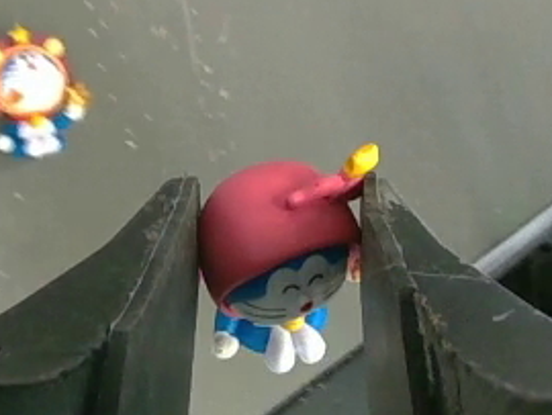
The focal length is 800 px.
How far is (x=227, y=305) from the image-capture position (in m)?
0.139

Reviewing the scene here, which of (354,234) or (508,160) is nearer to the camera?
(354,234)

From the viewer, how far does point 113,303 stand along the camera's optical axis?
91 mm

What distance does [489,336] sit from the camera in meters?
0.080

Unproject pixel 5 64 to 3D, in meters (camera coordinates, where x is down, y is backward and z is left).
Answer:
(-0.054, -0.295, 0.102)

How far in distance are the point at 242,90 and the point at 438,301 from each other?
1.007ft

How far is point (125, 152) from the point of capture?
34.7 cm

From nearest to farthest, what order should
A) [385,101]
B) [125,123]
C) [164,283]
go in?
[164,283] → [125,123] → [385,101]

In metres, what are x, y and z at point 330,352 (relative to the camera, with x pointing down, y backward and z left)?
(0.069, -0.398, -0.026)

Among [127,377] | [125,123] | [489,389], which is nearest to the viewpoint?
[489,389]

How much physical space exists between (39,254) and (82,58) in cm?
8.6

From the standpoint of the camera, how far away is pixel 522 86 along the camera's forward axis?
52.8 centimetres

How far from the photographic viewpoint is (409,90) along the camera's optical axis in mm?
461

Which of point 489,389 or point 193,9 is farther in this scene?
point 193,9

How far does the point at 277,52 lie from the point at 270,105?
0.098 feet

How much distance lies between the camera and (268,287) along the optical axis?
0.448 feet

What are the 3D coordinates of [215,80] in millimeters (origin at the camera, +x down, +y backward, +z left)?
(-61, -380, 29)

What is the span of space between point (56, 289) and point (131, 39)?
27.6 centimetres

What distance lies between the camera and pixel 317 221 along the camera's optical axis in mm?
133

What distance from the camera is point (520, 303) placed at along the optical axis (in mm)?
92

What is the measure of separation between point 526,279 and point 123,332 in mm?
420

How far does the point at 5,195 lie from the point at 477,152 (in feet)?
0.952

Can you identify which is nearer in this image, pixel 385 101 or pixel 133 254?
pixel 133 254
